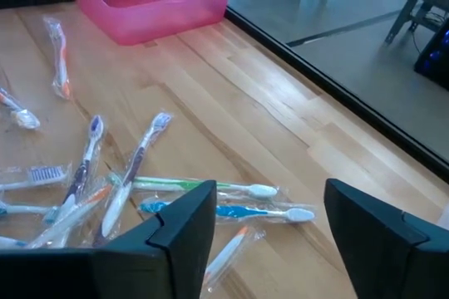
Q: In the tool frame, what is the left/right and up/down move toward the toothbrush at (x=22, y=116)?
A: 0.277 m to the left / 0.021 m down
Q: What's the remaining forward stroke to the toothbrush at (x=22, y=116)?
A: 0.208 m
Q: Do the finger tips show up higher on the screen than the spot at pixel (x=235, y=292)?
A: yes
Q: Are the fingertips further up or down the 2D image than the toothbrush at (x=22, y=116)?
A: down
